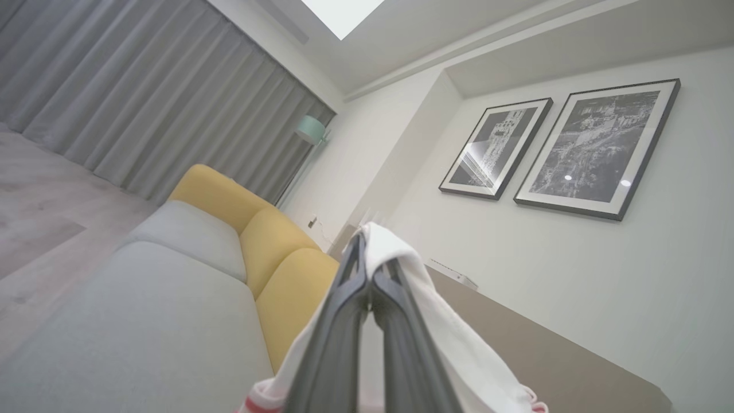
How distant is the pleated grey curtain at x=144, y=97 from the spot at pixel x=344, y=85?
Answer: 2.12 metres
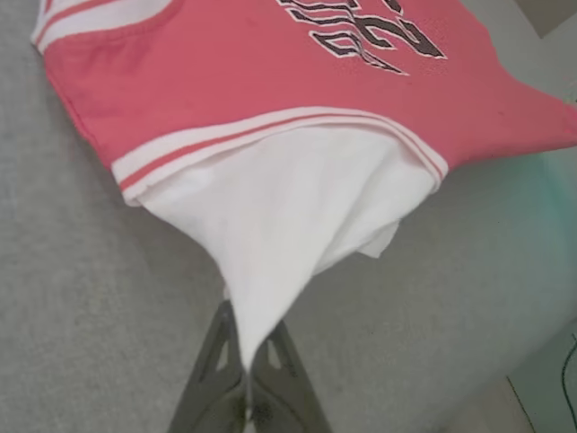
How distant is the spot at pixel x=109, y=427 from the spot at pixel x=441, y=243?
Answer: 0.24 metres
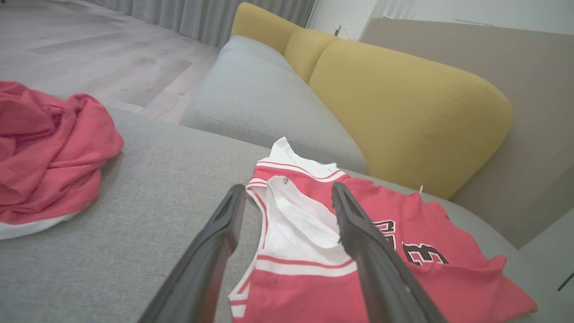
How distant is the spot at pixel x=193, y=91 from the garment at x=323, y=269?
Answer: 1.58 metres
